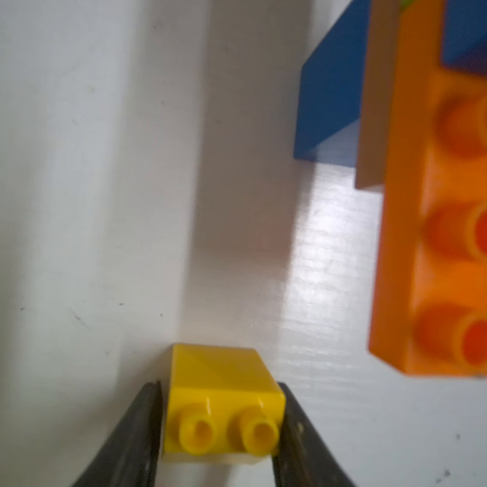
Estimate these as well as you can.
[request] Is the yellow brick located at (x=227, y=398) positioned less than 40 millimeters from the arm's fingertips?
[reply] yes
